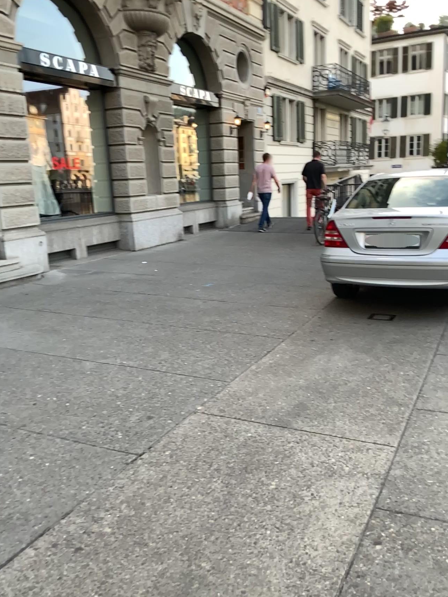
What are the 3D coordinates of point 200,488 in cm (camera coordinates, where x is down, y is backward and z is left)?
(91, -265, 11)

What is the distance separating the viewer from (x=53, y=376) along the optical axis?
417 centimetres

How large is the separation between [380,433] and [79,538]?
5.49 feet

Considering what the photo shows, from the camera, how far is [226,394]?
3.75 metres

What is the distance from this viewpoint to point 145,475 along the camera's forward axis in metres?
2.78

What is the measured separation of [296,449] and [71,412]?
1476 millimetres

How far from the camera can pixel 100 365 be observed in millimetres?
4363

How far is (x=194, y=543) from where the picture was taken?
2.27 m

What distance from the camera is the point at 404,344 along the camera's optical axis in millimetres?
4579

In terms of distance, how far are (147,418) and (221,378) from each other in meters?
0.77

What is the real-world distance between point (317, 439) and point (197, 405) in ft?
2.88

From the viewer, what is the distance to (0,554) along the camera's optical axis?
7.39 ft

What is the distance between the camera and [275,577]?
2.06 meters

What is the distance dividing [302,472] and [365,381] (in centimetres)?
131

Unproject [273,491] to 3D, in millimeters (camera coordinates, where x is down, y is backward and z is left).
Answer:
(899, -2593, -230)

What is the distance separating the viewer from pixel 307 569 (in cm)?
208

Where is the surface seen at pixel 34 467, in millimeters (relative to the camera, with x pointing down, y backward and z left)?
(880, -2897, 980)
